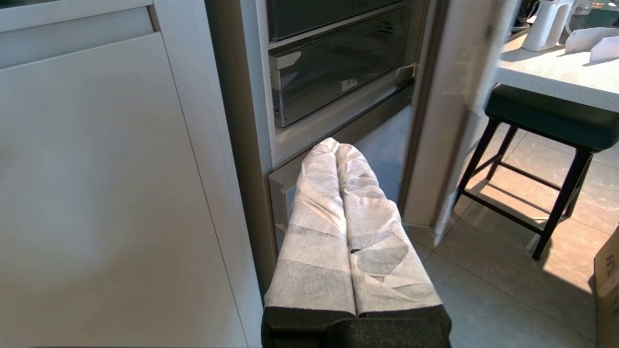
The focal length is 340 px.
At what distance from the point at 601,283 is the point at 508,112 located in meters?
0.737

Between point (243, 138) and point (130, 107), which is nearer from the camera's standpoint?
point (130, 107)

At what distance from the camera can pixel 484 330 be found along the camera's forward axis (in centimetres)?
121.0

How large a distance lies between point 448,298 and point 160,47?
1304 mm

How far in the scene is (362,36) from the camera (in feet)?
2.377

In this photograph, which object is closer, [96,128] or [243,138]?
[96,128]

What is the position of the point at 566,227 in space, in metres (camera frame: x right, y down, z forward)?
(1.166, 0.245, 1.561)

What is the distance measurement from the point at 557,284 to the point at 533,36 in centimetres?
96.3

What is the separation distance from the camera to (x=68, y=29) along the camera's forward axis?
34.0 centimetres

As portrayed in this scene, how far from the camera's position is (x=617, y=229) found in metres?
1.296

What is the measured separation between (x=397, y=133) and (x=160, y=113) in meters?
0.586

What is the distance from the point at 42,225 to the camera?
389 millimetres

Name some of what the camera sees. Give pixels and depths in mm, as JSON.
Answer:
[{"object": "fridge drawer", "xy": [336, 64], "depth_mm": 699}]

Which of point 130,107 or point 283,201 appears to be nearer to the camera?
point 130,107

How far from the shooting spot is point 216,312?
731mm

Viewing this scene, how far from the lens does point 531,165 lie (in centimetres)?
195.4

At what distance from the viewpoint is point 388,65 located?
0.862m

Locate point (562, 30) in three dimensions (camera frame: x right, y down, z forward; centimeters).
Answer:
(70.3, -39.9, 95.6)
